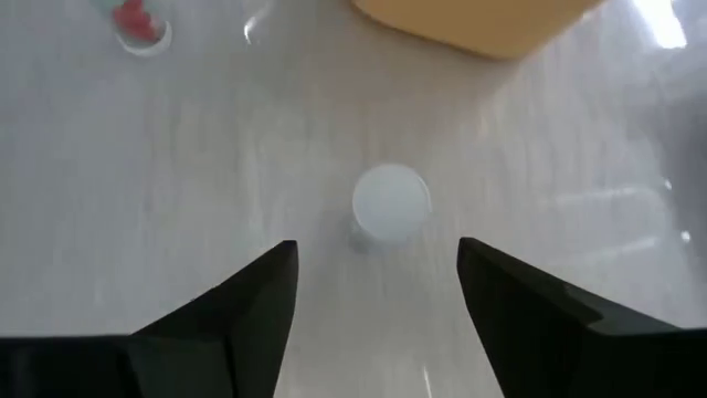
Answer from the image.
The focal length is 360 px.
Input: Would a 2 in slot accommodate the white-capped medicine bottle @ [390, 203] widthwise? Reply YES or NO.
Output: YES
Input: Quick one: depth of the white-capped medicine bottle @ [390, 203] (inches)?
Output: 4.4 in
